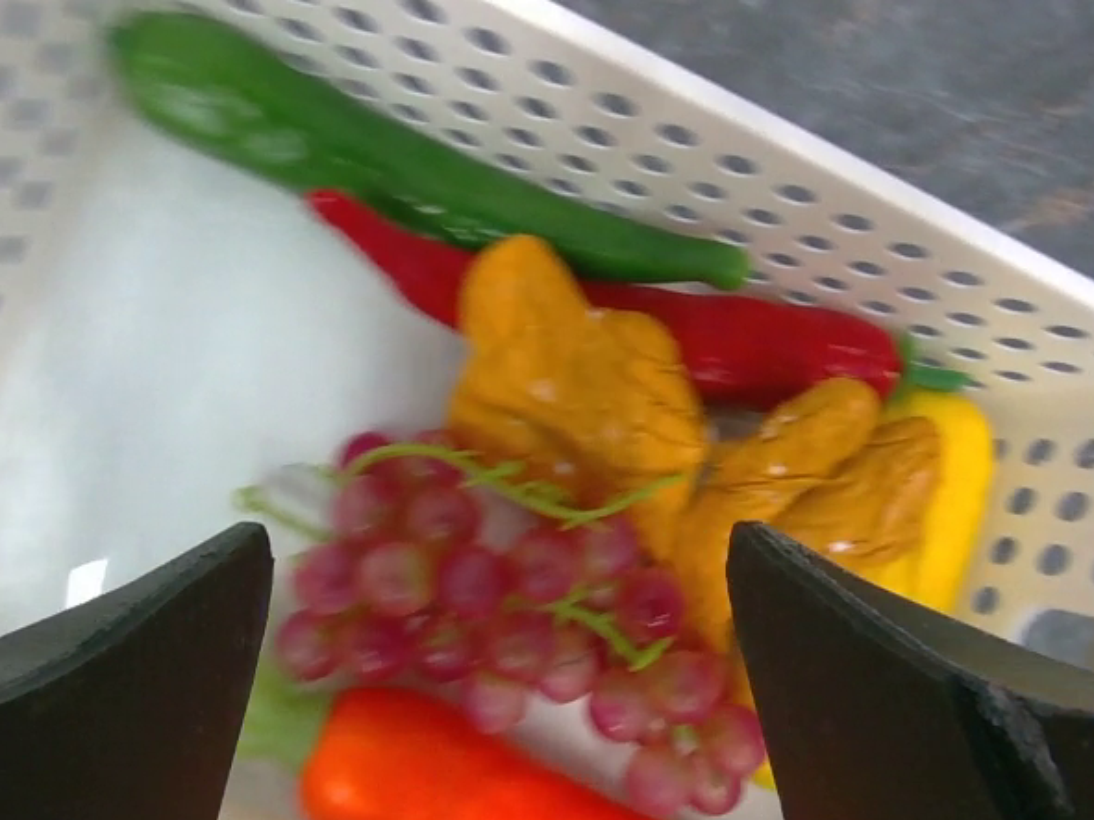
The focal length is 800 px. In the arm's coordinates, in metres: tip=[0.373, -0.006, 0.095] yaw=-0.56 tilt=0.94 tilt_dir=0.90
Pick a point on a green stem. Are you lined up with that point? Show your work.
Green stem: pixel (541, 498)
Where the gripper would land if it went straight down: (471, 523)
Gap right in the image: about 0.017 m
Gap up in the image: about 0.006 m
Image right, in the arm's axes = (cos(yaw), sin(yaw)) = (cos(-0.56), sin(-0.56)) = (0.847, -0.531)
Image up, in the arm's axes = (-sin(yaw), cos(yaw)) = (0.531, 0.847)
Move = gap right * image right + gap up * image up = 0.017 * (0.847, -0.531) + 0.006 * (0.531, 0.847) = (0.018, -0.004) m
Target = tip + move = (0.373, -0.006) + (0.018, -0.004) = (0.391, -0.010) m
Distance to move = sqrt(0.018^2 + (-0.004)^2) = 0.018 m
Lined up (within 0.02 m)? 0.018 < 0.02, so yes
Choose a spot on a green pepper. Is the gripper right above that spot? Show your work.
Green pepper: pixel (219, 93)
Where the gripper would land if it went straight down: (471, 523)
Gap right in the image: about -0.062 m
Gap up in the image: about 0.105 m
Image right, in the arm's axes = (cos(yaw), sin(yaw)) = (cos(-0.56), sin(-0.56)) = (0.847, -0.531)
Image up, in the arm's axes = (-sin(yaw), cos(yaw)) = (0.531, 0.847)
Move = gap right * image right + gap up * image up = -0.062 * (0.847, -0.531) + 0.105 * (0.531, 0.847) = (0.003, 0.122) m
Target = tip + move = (0.373, -0.006) + (0.003, 0.122) = (0.376, 0.116) m
Distance to move = sqrt(0.003^2 + 0.122^2) = 0.122 m
Lined up (within 0.02 m)? 0.122 >= 0.02, so no
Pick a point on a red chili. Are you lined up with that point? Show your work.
Red chili: pixel (763, 350)
Where the gripper would land if it went straight down: (471, 523)
Gap right in the image: about 0.076 m
Gap up in the image: about 0.045 m
Image right, in the arm's axes = (cos(yaw), sin(yaw)) = (cos(-0.56), sin(-0.56)) = (0.847, -0.531)
Image up, in the arm's axes = (-sin(yaw), cos(yaw)) = (0.531, 0.847)
Move = gap right * image right + gap up * image up = 0.076 * (0.847, -0.531) + 0.045 * (0.531, 0.847) = (0.088, -0.002) m
Target = tip + move = (0.373, -0.006) + (0.088, -0.002) = (0.461, -0.008) m
Distance to move = sqrt(0.088^2 + (-0.002)^2) = 0.088 m
Lined up (within 0.02 m)? 0.088 >= 0.02, so no
